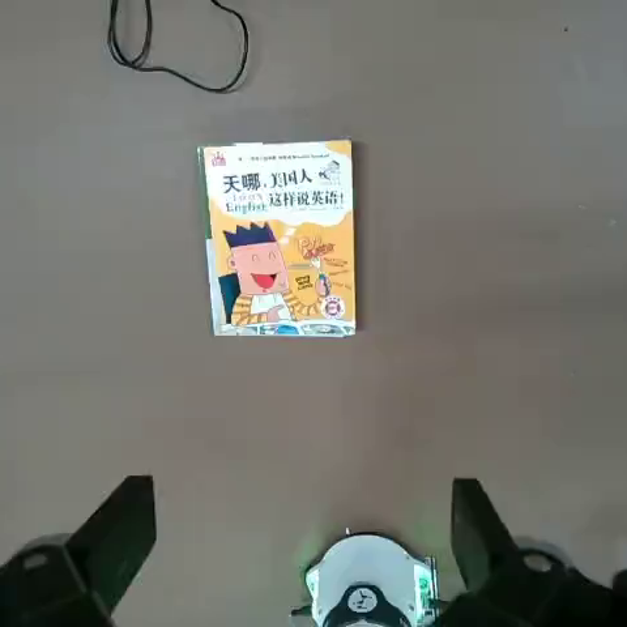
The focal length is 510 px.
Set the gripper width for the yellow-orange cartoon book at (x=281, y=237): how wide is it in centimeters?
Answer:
18.3 centimetres
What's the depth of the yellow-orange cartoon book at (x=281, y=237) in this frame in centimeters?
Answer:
61.9 centimetres
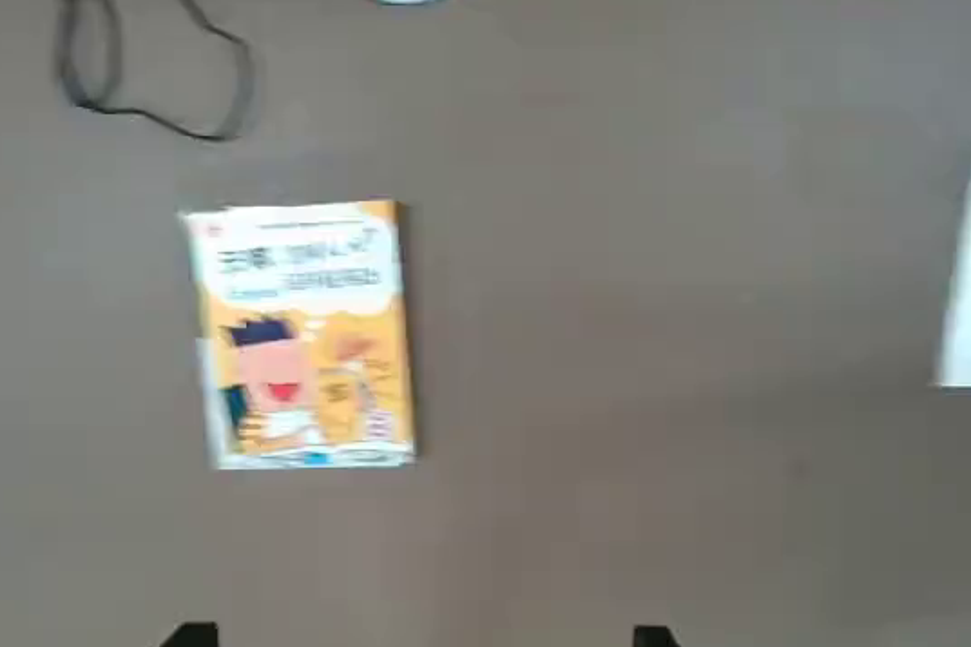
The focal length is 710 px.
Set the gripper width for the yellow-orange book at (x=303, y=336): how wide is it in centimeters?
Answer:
18.7 centimetres
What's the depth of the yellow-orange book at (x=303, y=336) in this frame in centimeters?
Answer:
62.7 centimetres
